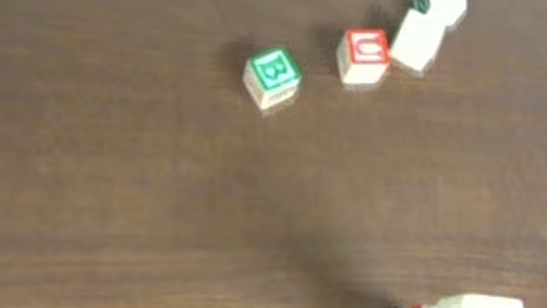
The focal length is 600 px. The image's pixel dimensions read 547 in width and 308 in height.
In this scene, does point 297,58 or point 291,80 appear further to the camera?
point 297,58

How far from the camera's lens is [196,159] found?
1.425ft

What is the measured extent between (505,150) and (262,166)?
198mm

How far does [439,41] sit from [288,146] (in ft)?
0.48

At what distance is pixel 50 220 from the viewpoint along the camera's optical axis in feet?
1.32

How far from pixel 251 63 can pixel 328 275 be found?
0.528 ft

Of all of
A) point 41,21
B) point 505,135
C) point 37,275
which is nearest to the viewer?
point 37,275

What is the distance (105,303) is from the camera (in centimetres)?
38.9

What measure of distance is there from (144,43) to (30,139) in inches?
4.40

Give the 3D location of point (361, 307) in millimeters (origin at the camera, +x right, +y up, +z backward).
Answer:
(61, -106, -416)

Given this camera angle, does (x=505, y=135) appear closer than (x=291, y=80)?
No

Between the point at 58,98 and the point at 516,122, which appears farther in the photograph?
the point at 516,122

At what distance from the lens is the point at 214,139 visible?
17.40 inches

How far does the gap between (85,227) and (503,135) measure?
329mm

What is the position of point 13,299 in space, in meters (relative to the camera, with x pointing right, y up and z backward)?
(-0.167, -0.093, -0.381)

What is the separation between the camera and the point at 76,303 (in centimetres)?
38.7

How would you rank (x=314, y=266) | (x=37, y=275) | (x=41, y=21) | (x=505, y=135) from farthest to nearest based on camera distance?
(x=505, y=135)
(x=41, y=21)
(x=314, y=266)
(x=37, y=275)

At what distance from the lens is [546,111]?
0.50m

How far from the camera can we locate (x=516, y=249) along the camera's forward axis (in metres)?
0.45

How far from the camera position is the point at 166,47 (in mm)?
463

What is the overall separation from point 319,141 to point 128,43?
0.540 feet

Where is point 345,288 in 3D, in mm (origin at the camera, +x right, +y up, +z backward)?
(50, -94, -419)

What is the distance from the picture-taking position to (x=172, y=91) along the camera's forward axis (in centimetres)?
45.1
